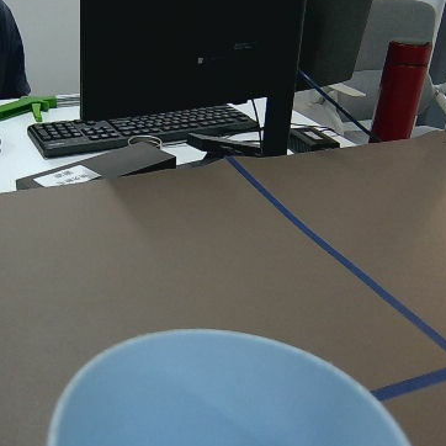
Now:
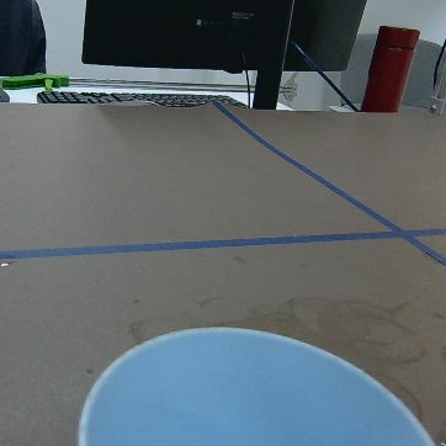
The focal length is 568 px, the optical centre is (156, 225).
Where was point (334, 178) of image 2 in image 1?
[378, 272]
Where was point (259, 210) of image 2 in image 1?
[313, 348]
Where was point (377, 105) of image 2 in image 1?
[390, 128]
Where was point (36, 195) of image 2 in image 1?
[73, 365]
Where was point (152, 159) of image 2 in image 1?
[182, 271]
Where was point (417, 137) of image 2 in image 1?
[445, 180]
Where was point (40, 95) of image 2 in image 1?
[30, 130]
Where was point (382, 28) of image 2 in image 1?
[392, 45]
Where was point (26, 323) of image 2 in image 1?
out of view
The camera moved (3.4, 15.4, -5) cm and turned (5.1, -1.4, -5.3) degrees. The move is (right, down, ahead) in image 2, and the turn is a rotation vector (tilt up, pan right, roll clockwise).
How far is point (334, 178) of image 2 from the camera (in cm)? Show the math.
Same point in image 1: (378, 272)
Lens distortion: small
Without the rotation = (378, 272) rotated by (-5.1, 1.4, 5.3) degrees = (389, 346)
Parallax in y = 346 - 178 = 168 px
Pixels from centre = 346 - 225 = 121 px
Depth = (focal length × move down - pixels from centre × move ahead) / parallax = (568 × 15.4 - 121 × (-5)) / 168 = (8747.2 - (-605)) / 168 = 9352.2 / 168 = 55.7 cm
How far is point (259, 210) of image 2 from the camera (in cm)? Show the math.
Same point in image 1: (313, 348)
Lens distortion: small
Without the rotation = (313, 348) rotated by (-5.1, 1.4, 5.3) degrees = (317, 418)
Parallax in y = 418 - 210 = 208 px
Pixels from centre = 418 - 225 = 193 px
Depth = (focal length × move down - pixels from centre × move ahead) / parallax = (568 × 15.4 - 193 × (-5)) / 208 = (8747.2 - (-965)) / 208 = 9712.2 / 208 = 46.7 cm
